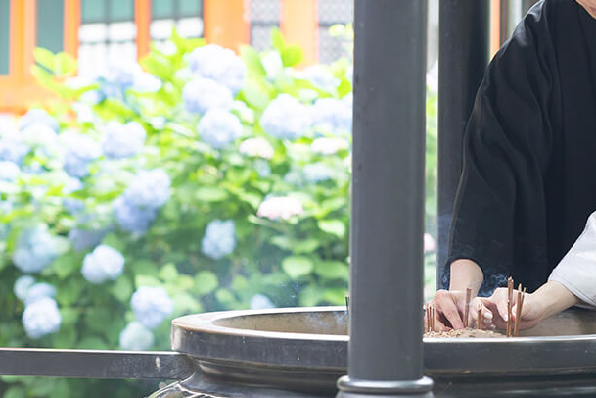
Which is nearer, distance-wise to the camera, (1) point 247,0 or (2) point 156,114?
(2) point 156,114

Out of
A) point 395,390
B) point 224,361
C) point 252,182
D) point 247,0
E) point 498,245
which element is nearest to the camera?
point 395,390

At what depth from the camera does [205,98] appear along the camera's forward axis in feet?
19.7

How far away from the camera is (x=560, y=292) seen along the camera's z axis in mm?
2276

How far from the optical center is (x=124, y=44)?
12.5m

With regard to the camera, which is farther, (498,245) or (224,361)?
(498,245)

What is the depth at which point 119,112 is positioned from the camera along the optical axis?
6573 mm

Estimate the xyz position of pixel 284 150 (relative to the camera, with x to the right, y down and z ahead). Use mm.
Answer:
(-60, -213, 5972)

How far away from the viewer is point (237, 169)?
5948 mm

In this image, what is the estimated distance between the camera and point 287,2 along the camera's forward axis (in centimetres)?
1038

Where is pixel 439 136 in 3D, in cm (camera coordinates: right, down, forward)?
(30, -13, 288)

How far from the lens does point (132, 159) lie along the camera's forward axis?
6274mm

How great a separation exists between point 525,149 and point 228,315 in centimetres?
71

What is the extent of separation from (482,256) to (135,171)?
376 centimetres

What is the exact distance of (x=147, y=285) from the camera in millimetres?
5878

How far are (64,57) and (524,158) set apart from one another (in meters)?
4.54

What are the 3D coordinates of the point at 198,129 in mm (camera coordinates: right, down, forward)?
(-437, -304, 5991)

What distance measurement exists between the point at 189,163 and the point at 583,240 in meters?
3.82

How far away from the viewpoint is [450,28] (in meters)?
2.85

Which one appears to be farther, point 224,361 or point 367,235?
point 224,361

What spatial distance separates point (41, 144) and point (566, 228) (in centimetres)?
457

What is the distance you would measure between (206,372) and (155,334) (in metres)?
3.86

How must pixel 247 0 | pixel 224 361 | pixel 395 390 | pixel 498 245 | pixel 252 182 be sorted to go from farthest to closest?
pixel 247 0
pixel 252 182
pixel 498 245
pixel 224 361
pixel 395 390
